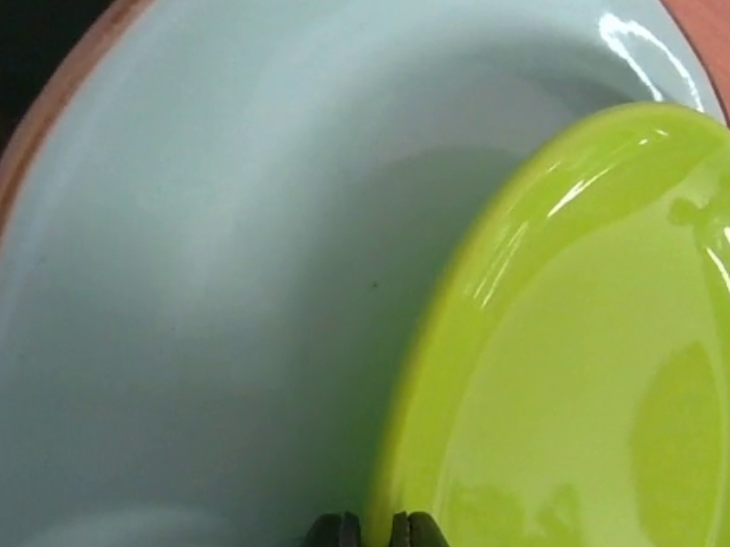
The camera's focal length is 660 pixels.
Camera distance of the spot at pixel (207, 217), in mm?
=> About 78 millimetres.
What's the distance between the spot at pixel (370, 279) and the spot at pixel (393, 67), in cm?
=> Close to 3.1 centimetres.
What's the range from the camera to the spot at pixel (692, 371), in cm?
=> 16.3 centimetres, roughly.
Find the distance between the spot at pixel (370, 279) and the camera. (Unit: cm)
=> About 9.8 centimetres from the camera.
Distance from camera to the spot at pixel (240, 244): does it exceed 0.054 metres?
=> Yep
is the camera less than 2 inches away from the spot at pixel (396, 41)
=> Nope
